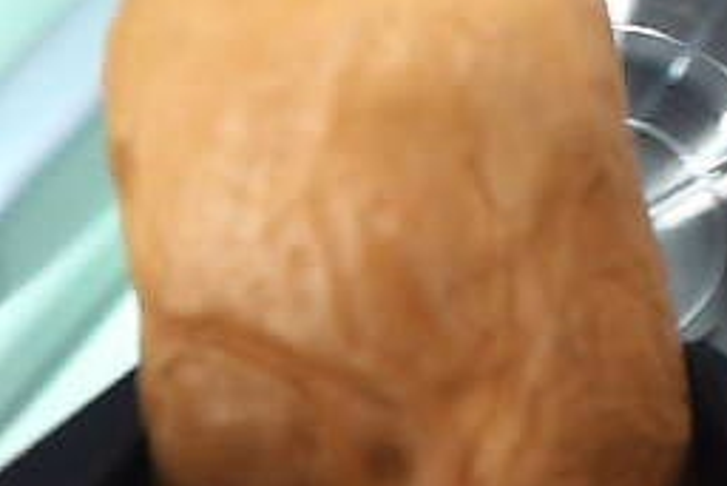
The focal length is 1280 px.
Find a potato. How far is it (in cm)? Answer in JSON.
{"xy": [416, 399], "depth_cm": 10.1}
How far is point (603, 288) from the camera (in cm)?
10.7
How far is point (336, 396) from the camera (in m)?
0.100
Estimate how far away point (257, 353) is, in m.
0.101
